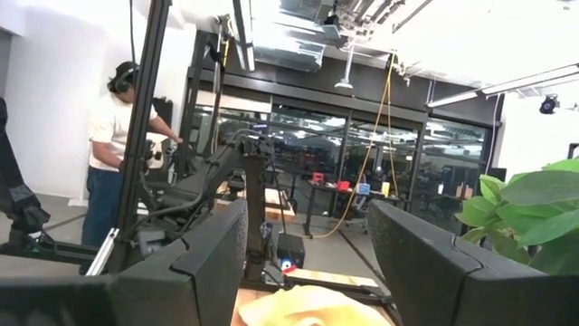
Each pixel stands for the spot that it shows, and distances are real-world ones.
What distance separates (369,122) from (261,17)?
7.859ft

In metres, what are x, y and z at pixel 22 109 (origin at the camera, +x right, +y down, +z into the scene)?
(-3.174, -0.613, 3.481)

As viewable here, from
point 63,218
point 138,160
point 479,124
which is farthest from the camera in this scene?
point 479,124

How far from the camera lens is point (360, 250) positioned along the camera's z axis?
3.99m

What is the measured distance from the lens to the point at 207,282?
66 millimetres

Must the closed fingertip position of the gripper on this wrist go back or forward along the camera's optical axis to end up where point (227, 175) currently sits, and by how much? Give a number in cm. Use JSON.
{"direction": "forward", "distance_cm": 45.7}

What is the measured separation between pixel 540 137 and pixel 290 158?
3.79 m

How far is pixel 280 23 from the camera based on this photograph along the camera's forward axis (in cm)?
357.1

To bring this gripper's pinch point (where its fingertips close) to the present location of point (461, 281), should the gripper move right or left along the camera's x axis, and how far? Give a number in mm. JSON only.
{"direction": "right", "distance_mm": 24}

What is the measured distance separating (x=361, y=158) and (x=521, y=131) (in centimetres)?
249.3

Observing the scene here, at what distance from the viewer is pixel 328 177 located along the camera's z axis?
4.82 meters

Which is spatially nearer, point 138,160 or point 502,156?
point 138,160

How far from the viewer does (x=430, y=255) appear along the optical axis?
0.07 metres

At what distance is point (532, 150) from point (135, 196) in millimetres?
5484

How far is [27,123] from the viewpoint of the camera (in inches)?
137.58

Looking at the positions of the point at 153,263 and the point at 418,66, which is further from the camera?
the point at 418,66

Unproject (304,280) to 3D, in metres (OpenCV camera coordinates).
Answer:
(0.048, 0.341, 0.836)

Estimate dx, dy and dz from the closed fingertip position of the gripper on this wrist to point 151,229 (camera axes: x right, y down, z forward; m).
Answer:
(-0.211, 0.083, 0.321)

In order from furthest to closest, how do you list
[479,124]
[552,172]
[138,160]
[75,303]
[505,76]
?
[479,124]
[505,76]
[138,160]
[552,172]
[75,303]

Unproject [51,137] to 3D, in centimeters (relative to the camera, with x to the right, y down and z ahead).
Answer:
(-285.5, -28.0, 351.4)

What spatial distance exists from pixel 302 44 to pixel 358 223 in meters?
2.91

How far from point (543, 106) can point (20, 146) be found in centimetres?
721.9

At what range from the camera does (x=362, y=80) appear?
15.967 ft

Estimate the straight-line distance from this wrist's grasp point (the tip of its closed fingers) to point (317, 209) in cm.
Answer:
474.1

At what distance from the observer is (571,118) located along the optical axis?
162.92 inches

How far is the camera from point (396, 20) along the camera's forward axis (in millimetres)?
3529

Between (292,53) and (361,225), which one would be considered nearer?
(292,53)
